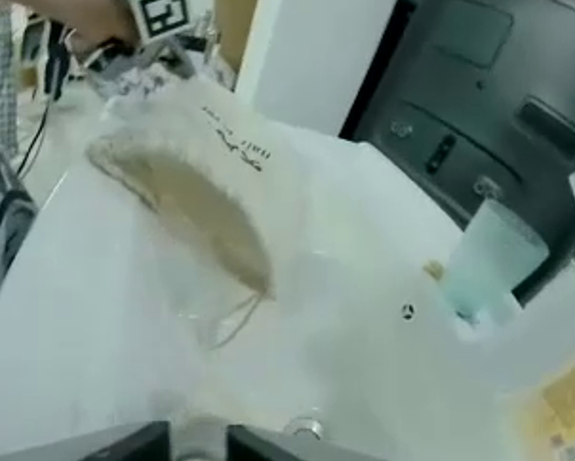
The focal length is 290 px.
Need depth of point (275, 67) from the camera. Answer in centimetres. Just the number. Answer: 61.8
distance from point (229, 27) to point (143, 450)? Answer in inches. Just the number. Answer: 74.6
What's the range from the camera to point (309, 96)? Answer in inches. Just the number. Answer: 26.9
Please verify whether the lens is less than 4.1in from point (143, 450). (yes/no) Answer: yes
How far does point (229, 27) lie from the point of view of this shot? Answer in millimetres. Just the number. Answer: 1494
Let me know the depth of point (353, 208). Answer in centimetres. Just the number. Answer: 39.3
